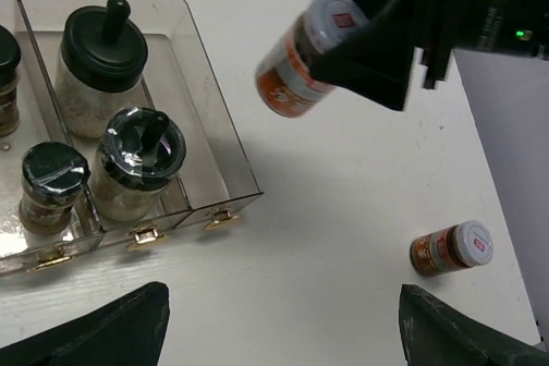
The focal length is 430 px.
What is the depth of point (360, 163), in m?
0.613
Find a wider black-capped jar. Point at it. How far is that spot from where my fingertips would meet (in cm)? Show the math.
Where the fingertips would meet: pixel (281, 293), depth ~ 14.9 cm
Wider black-capped jar: pixel (102, 60), depth ~ 32.3 cm
Ahead = object depth - fingertip depth = 32.3 - 14.9 = 17.4 cm
Right of the fingertips ~ -14.3 cm
Down from the fingertips ~ -15.8 cm
Total distance = sqrt(ahead**2 + right**2 + down**2) = sqrt(17.4**2 + (-14.3)**2 + (-15.8)**2) = 27.5 cm
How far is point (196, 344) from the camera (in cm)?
42.5
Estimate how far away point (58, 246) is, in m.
0.327
